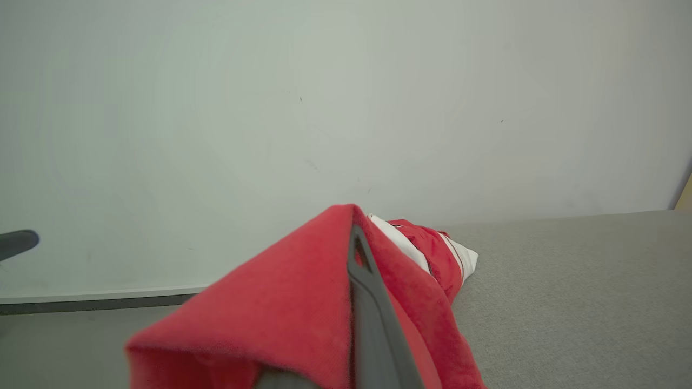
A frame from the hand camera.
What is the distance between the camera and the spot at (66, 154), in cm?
60.9 cm
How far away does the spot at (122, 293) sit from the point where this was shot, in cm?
77.0 cm
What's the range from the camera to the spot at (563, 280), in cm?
36.4 cm
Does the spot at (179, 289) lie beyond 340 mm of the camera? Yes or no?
Yes
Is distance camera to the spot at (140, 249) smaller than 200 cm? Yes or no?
Yes
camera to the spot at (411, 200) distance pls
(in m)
0.774 m
